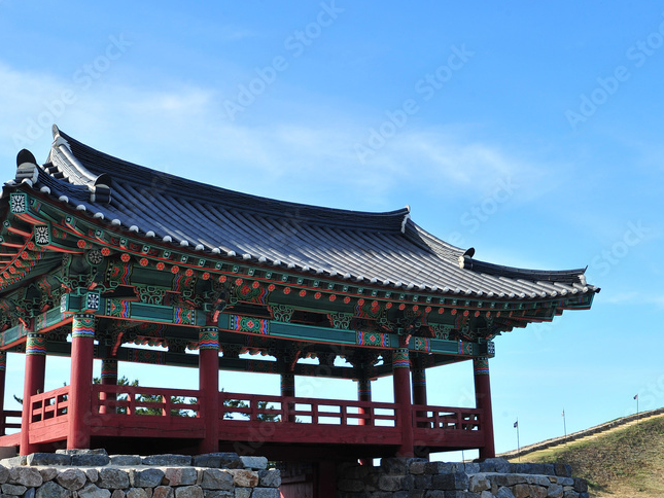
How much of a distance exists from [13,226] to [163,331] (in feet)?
16.9

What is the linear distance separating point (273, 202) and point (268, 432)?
20.5ft

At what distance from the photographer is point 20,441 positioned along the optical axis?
45.8ft

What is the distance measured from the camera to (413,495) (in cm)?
1514

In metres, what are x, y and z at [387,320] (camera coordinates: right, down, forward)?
(1.10, 1.42, 16.36)

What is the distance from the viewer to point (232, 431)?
13.7 m

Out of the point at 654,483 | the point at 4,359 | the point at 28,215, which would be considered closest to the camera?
the point at 28,215

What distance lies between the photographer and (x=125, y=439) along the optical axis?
43.8ft

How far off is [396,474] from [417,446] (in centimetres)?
139

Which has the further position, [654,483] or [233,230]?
[654,483]

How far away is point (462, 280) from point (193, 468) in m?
8.59

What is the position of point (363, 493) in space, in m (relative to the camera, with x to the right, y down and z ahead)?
(0.62, 4.75, 16.00)

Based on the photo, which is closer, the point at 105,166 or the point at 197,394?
the point at 197,394

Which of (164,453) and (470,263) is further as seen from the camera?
(470,263)

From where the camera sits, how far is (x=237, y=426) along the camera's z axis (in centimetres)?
1377

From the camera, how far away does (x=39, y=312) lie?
14366 millimetres

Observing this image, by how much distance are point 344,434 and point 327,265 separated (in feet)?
10.3

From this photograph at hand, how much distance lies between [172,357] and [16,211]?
705cm

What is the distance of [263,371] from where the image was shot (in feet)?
60.2

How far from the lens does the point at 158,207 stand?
629 inches

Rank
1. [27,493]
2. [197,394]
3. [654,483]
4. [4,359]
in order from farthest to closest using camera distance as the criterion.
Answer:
1. [654,483]
2. [4,359]
3. [197,394]
4. [27,493]

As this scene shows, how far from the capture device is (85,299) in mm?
12846

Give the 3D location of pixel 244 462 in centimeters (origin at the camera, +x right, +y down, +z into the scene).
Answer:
(-129, 314, 1214)
